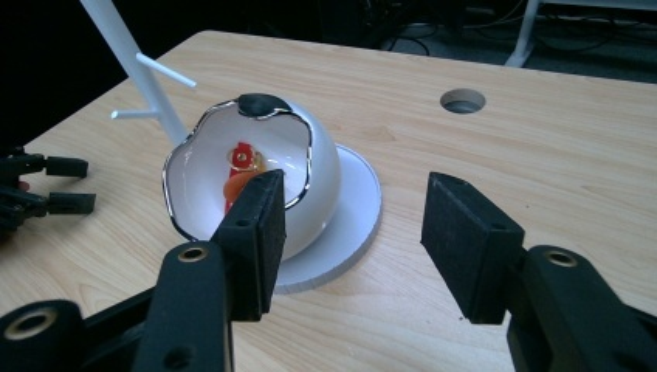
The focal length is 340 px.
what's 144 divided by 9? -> 16
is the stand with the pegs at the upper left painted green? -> No, it's white.
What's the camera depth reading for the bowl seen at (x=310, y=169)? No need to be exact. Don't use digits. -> Eight inches.
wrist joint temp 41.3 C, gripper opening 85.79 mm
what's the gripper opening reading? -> The gripper opening reads 85.79 mm.
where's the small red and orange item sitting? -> It's inside the white bowl with the wavy silver rim.
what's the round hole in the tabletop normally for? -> It's normally for passing cables through the desk.
